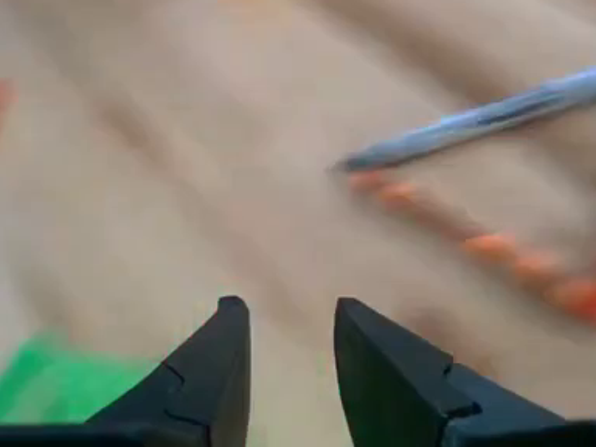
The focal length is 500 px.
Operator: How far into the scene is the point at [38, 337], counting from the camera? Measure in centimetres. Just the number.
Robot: 24.8
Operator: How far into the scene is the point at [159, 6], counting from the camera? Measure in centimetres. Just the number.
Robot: 24.3
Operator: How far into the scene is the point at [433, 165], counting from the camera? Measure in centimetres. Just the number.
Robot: 17.5
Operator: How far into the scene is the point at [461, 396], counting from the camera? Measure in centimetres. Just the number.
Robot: 6.6
